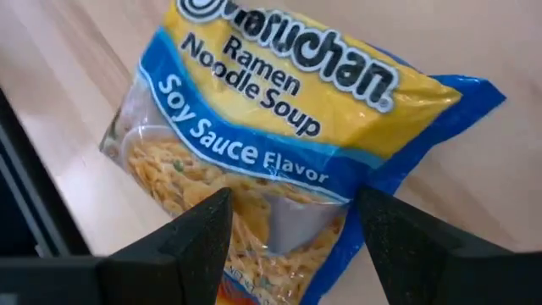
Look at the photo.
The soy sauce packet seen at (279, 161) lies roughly 0.8 inches from the fingertips.
